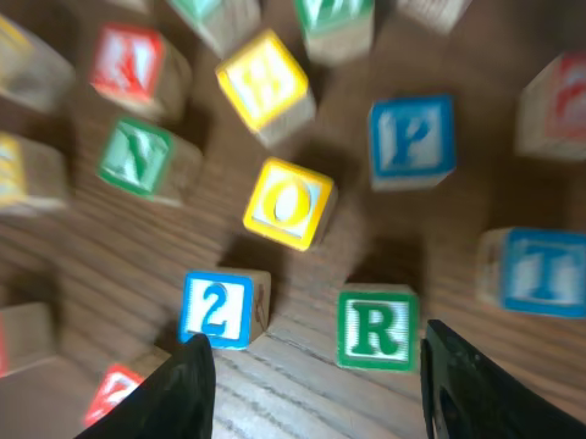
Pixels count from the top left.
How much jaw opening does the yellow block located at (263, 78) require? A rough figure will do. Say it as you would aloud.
Thirty-two millimetres
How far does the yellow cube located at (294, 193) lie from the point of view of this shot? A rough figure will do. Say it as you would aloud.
One hundred sixty-one millimetres
